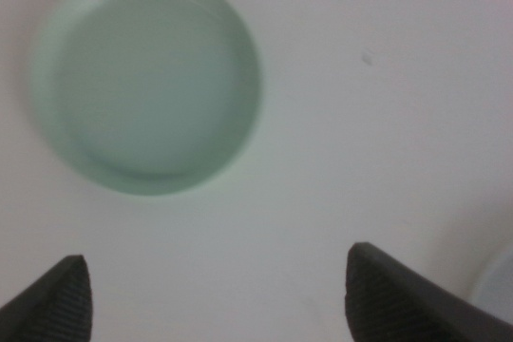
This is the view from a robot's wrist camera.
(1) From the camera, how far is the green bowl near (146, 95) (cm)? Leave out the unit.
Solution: 36.2
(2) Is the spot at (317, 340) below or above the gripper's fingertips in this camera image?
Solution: below
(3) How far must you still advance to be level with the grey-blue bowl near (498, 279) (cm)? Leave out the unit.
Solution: 18.1
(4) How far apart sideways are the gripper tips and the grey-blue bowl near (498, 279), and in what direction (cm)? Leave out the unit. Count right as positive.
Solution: +22.0
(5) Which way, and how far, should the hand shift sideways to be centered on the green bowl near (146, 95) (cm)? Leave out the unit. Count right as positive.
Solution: -5.6
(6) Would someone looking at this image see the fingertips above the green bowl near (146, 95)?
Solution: no
